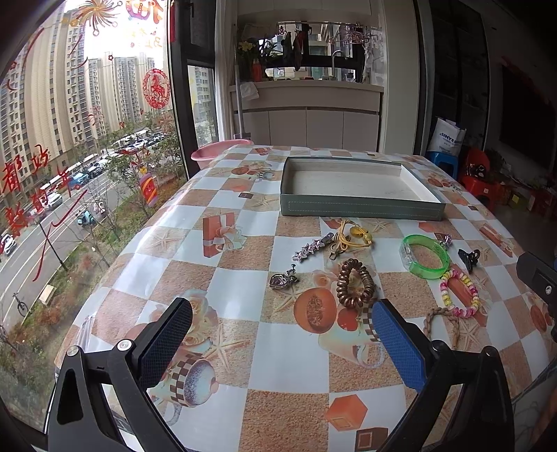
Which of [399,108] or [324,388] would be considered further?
[399,108]

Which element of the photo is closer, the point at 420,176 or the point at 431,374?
the point at 431,374

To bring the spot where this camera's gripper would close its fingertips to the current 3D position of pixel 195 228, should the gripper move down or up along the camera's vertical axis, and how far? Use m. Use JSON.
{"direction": "up", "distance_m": 0.048}

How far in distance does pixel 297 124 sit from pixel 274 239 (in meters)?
1.50

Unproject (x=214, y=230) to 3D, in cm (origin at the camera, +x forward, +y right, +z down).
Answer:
(30.3, -9.6, -1.1)

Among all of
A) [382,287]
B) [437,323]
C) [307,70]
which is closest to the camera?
[437,323]

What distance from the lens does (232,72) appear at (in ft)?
4.18

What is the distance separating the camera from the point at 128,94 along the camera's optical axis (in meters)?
0.64

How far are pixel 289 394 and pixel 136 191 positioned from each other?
3.490ft

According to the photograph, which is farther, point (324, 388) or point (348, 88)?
point (348, 88)

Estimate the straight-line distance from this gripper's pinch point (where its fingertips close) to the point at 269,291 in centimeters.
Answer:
9.1

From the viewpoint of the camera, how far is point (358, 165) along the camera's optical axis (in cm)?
47.1

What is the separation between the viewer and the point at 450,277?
0.21 meters

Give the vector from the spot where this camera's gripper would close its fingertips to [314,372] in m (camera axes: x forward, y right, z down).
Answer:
(0.017, 0.027, 0.073)

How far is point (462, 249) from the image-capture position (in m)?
0.25

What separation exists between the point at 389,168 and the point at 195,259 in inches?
18.62

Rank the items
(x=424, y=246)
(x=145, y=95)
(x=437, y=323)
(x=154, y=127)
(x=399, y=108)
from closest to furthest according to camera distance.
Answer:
(x=437, y=323), (x=424, y=246), (x=145, y=95), (x=154, y=127), (x=399, y=108)

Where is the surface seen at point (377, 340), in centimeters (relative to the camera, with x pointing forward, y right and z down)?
(16.3, 8.7, 9.2)

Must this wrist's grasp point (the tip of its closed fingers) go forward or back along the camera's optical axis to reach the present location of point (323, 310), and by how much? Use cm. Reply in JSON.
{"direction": "forward", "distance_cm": 6.6}

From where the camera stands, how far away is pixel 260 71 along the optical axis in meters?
1.33

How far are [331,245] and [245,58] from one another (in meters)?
1.82

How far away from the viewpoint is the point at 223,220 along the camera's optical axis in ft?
1.06

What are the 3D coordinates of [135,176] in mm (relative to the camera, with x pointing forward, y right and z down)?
(831, -697, -294)

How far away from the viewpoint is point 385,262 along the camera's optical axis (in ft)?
0.80

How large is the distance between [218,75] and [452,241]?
177.2cm

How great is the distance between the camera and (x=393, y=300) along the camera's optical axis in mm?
197

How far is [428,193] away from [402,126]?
133.3cm
